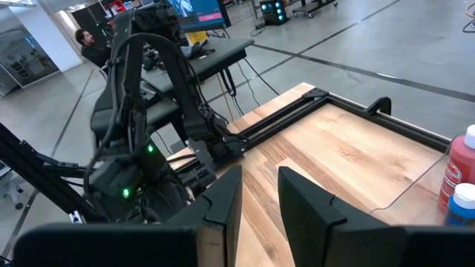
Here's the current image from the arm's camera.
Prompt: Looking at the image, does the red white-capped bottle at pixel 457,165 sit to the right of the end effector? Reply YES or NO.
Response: YES

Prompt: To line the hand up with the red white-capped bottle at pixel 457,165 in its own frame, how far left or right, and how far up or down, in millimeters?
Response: 291 mm to the right / 99 mm down

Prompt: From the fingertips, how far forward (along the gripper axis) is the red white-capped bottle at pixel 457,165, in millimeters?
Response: 199 mm

